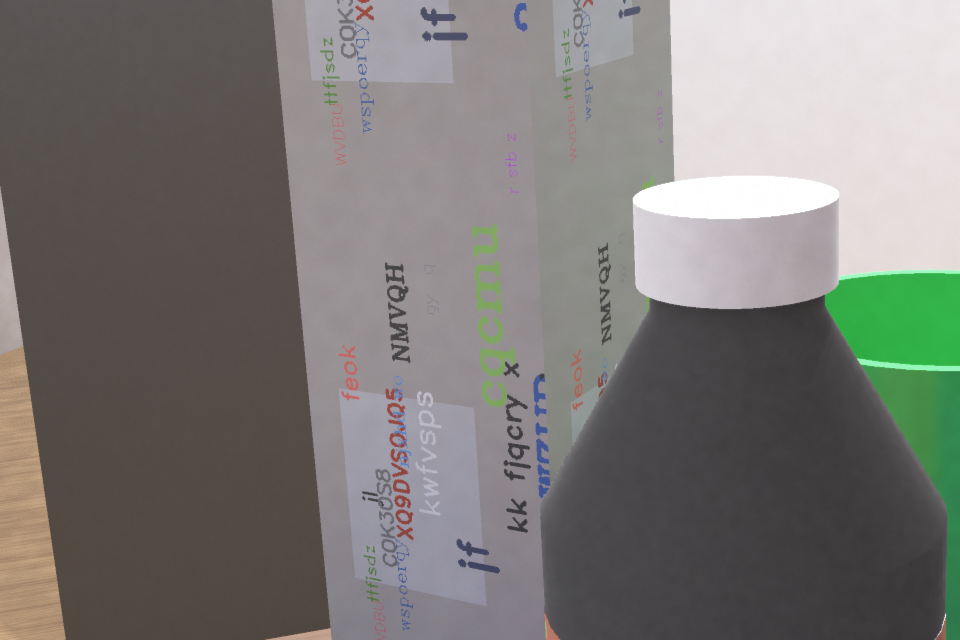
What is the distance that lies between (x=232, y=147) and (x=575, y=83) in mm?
1598

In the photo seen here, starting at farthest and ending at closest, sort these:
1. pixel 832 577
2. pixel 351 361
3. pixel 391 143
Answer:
pixel 351 361 > pixel 391 143 > pixel 832 577

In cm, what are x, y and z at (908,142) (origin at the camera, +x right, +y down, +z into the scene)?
(75.6, -31.3, 278.7)

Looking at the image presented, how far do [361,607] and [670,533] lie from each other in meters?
0.176

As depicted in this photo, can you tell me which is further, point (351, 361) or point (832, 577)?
point (351, 361)

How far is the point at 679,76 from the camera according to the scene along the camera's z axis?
9.732ft

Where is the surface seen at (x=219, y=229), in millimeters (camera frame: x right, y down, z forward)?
(-316, -110, 1917)

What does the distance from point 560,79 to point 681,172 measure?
2.720 metres

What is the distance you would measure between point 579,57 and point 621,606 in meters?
0.149

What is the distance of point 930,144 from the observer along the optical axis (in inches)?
109.00

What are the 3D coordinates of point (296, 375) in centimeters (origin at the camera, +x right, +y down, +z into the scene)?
(-23.1, 7.0, 198.9)

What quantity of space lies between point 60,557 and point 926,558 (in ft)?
6.089

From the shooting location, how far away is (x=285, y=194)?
1927mm

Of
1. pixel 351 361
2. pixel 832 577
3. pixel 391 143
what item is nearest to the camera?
pixel 832 577

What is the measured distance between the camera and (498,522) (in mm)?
355

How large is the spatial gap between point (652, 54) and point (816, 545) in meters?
0.177

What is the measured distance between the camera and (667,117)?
1.243 feet

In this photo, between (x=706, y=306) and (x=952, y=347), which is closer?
(x=706, y=306)

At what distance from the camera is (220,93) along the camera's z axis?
1.876 metres

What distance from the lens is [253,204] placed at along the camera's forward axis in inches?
75.59

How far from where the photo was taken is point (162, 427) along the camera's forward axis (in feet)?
6.432

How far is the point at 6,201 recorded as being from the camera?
1.842m
